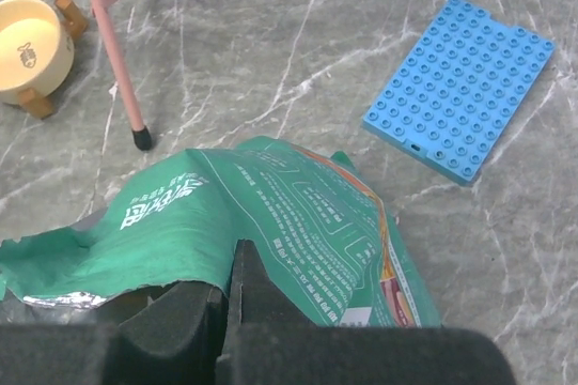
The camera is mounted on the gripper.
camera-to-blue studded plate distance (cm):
49.5
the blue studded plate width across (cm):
12.5
